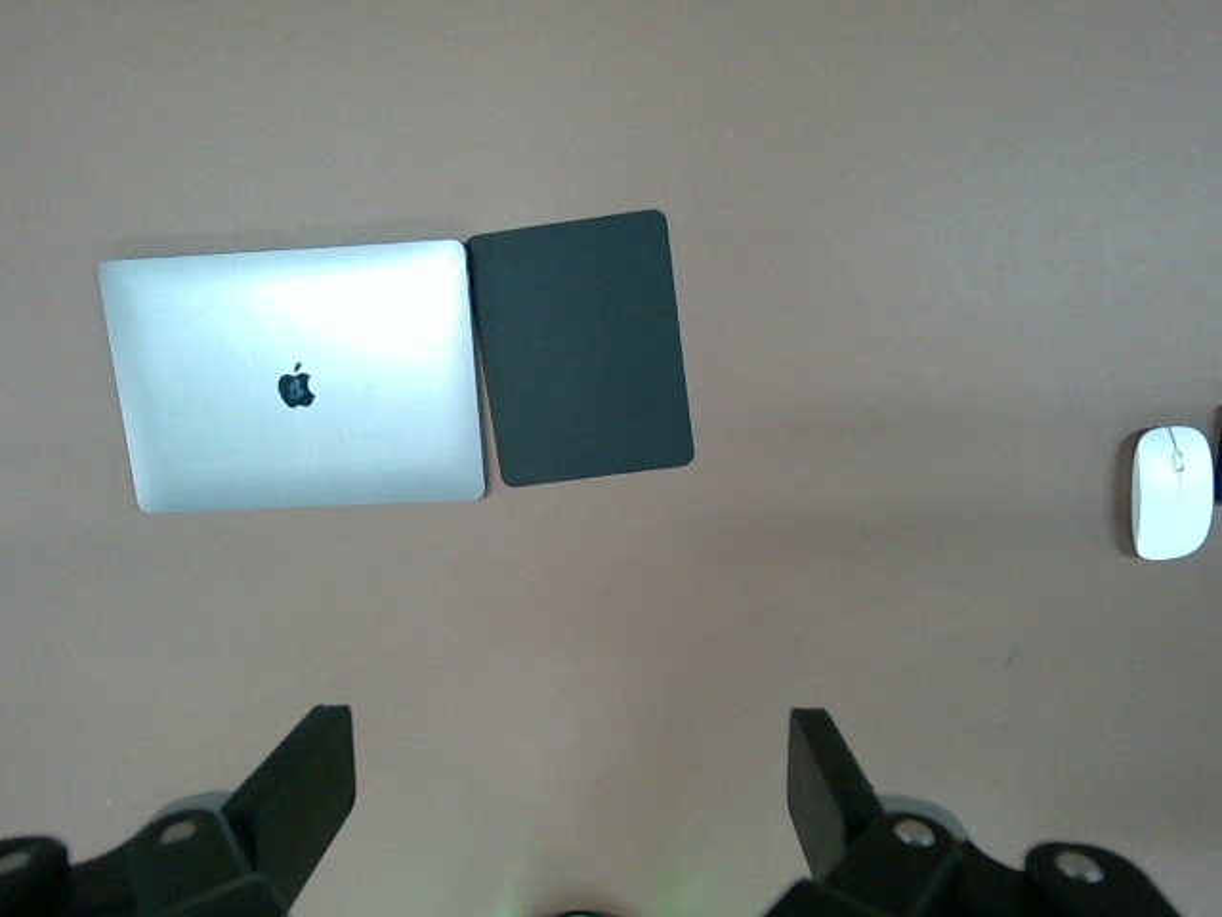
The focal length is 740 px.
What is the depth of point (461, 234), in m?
0.59
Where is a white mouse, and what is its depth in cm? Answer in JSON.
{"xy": [1173, 463], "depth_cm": 59.1}
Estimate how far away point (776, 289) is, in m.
0.59
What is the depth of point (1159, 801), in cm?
66.5
